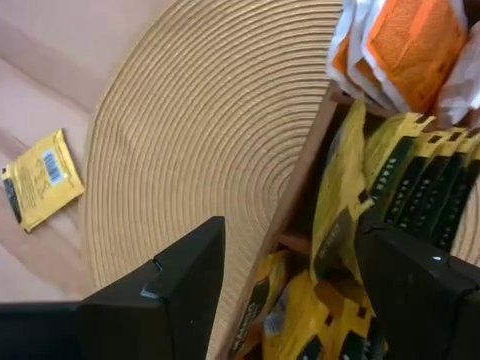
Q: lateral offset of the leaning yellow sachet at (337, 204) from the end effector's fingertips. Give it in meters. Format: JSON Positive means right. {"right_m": 0.018}
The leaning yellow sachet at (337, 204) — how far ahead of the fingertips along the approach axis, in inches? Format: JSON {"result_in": 0.8}
